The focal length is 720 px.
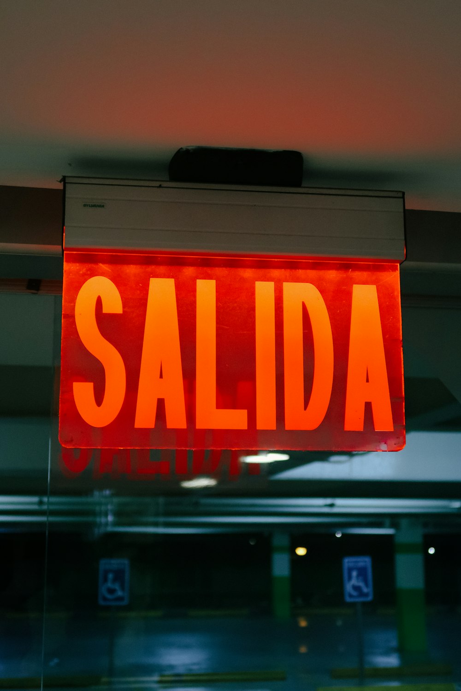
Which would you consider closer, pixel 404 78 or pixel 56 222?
pixel 404 78

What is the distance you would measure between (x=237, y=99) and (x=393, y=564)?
85.2 feet

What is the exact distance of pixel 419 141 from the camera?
1483 mm

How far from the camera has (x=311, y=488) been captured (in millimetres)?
16391

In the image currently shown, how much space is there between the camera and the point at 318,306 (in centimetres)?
142

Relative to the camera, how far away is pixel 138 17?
3.69 ft

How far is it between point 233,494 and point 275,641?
671cm

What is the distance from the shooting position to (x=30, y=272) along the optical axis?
220 cm

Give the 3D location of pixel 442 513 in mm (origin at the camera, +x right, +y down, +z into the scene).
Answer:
(6503, 5173, 22047)

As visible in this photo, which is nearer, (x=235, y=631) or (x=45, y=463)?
(x=45, y=463)

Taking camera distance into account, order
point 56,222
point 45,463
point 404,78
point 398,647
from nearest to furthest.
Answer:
point 404,78 → point 56,222 → point 45,463 → point 398,647

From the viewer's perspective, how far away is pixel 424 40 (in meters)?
1.18

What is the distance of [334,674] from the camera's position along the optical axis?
1042 cm

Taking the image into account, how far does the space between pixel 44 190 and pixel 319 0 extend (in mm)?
903

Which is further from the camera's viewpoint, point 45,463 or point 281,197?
point 45,463

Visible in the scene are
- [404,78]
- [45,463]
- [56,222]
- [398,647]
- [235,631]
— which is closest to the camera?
[404,78]

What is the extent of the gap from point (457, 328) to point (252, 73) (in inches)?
67.4

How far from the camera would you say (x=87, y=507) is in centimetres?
1931

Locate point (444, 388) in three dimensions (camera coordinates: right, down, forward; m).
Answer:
(3.16, 0.64, 10.63)

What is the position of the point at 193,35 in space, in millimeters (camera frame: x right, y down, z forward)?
(-60, -505, 1169)

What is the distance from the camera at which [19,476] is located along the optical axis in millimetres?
13805

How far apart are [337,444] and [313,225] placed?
44 centimetres

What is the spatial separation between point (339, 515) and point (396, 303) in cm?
2155
